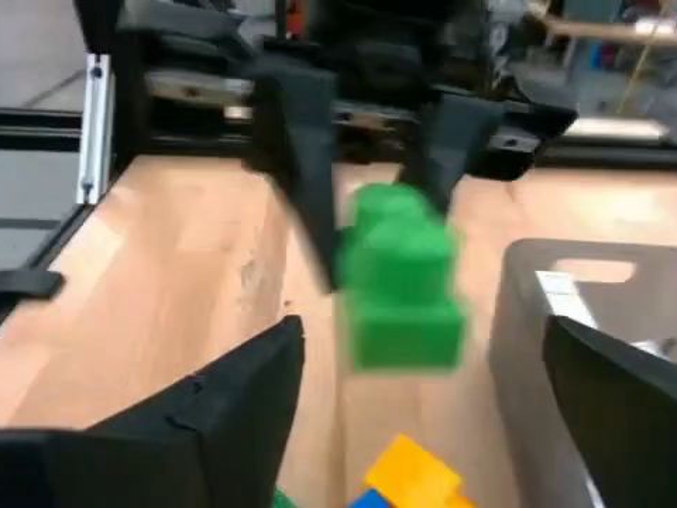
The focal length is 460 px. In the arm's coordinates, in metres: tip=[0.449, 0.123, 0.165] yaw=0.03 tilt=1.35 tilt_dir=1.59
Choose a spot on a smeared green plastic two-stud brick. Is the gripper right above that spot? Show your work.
Smeared green plastic two-stud brick: pixel (402, 288)
Where the gripper would land: (421, 352)
Offset right in the picture ~ -0.005 m
Offset up in the picture ~ 0.011 m
Picture right, in the arm's axes = (cos(yaw), sin(yaw)) = (cos(0.03), sin(0.03)) = (1.000, 0.030)
Picture up, in the arm's axes = (-sin(yaw), cos(yaw)) = (-0.030, 1.000)
Move = offset right * picture right + offset up * picture up = -0.005 * (1.000, 0.030) + 0.011 * (-0.030, 1.000) = (-0.005, 0.011) m
Target = tip + move = (0.449, 0.123) + (-0.005, 0.011) = (0.444, 0.134) m
Distance to move = sqrt((-0.005)**2 + 0.011**2) = 0.012 m
Lined up (within 0.02 m)? 0.012 < 0.02, so yes
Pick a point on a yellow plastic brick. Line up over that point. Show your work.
Yellow plastic brick: pixel (411, 470)
Where the gripper would land: (421, 352)
Offset right in the picture ~ 0.009 m (measured parallel to the ground, though from here the point appears left of the landing spot)
Offset up in the picture ~ 0.044 m (measured parallel to the ground, though from here the point appears below the landing spot)
Picture right, in the arm's axes = (cos(yaw), sin(yaw)) = (cos(0.03), sin(0.03)) = (1.000, 0.030)
Picture up, in the arm's axes = (-sin(yaw), cos(yaw)) = (-0.030, 1.000)
Move = offset right * picture right + offset up * picture up = 0.009 * (1.000, 0.030) + 0.044 * (-0.030, 1.000) = (0.008, 0.044) m
Target = tip + move = (0.449, 0.123) + (0.008, 0.044) = (0.457, 0.167) m
Distance to move = sqrt(0.008**2 + 0.044**2) = 0.045 m
Lined up before the move (within 0.02 m)? 0.045 >= 0.02, so no
